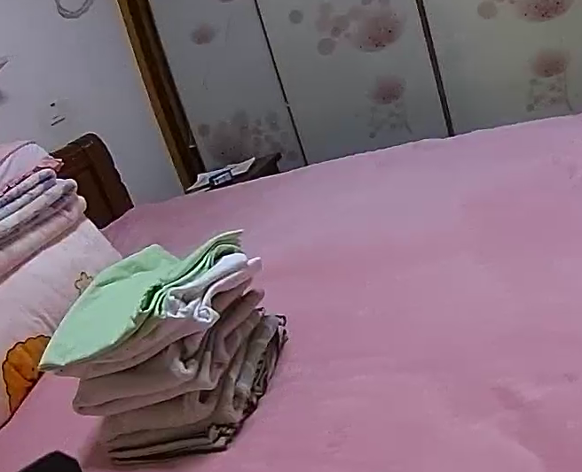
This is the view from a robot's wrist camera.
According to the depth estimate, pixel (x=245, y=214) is 1.7 metres from the camera.
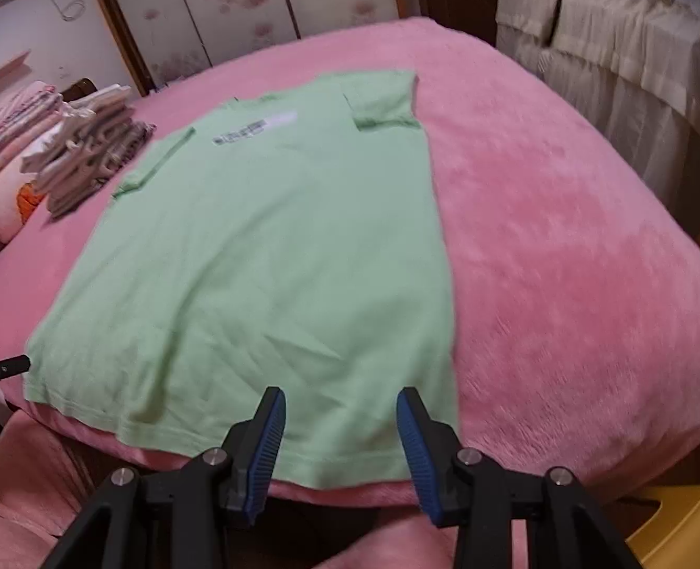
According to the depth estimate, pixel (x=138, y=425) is 0.2 metres from the camera.
